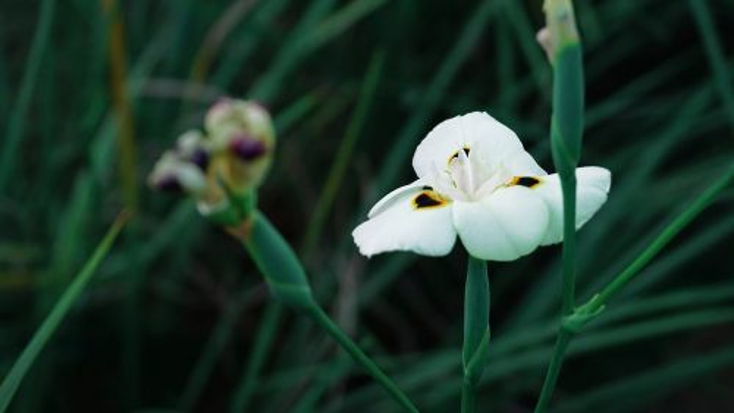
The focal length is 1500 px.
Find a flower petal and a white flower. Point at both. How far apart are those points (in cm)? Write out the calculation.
Flower petal: pixel (473, 144), depth ≈ 39.8 cm
White flower: pixel (476, 197), depth ≈ 38.5 cm
Gap in the image plane ≈ 1.4 cm
Depth gap = 39.8 - 38.5 = 1.3 cm
Straight-line distance = √(gap in the image plane² + depth gap²) = √(1.4² + 1.3²) = 1.9 cm
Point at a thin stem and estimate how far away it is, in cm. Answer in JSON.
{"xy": [568, 243], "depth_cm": 33.4}
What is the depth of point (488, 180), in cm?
39.3
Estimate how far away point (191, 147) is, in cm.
30.0
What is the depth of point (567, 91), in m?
0.334
